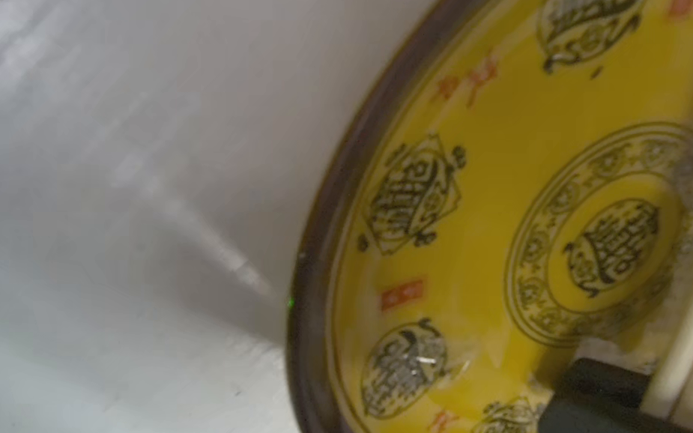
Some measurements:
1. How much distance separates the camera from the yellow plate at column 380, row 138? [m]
0.090 m.
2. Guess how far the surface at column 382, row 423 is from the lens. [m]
0.121 m.
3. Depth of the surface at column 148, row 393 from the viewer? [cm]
10.6 cm.
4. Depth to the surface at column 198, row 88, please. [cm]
8.1 cm.
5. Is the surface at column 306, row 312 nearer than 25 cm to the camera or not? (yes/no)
Yes.
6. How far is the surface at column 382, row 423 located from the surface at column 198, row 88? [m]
0.084 m.
